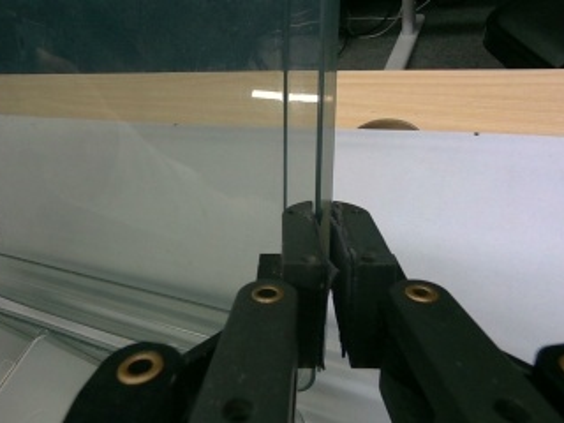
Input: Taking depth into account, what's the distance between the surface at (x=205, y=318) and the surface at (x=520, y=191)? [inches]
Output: It's about 5.9 in.
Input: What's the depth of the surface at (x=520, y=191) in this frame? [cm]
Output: Somewhere near 17.4 cm.
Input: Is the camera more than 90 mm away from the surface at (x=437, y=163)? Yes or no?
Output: Yes.
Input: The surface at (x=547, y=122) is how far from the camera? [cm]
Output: The surface at (x=547, y=122) sits about 22.8 cm away.
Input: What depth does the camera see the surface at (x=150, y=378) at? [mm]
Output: 53 mm or so.
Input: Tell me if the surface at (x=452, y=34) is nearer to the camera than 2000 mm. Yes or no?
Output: Yes.
